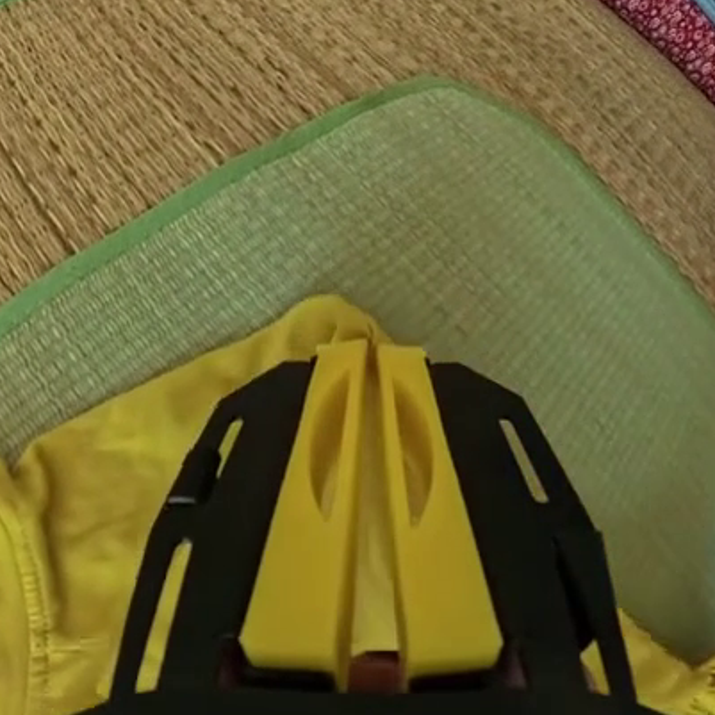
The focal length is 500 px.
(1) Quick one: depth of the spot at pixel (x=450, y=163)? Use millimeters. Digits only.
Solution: 327
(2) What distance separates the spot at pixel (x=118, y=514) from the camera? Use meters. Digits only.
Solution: 0.202
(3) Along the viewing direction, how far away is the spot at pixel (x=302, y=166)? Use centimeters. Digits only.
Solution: 29.1
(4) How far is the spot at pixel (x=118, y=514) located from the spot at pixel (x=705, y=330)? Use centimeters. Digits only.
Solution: 43.1
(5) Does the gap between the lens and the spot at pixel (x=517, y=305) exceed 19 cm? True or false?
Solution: true
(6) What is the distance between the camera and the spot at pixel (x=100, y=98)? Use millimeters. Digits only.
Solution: 270
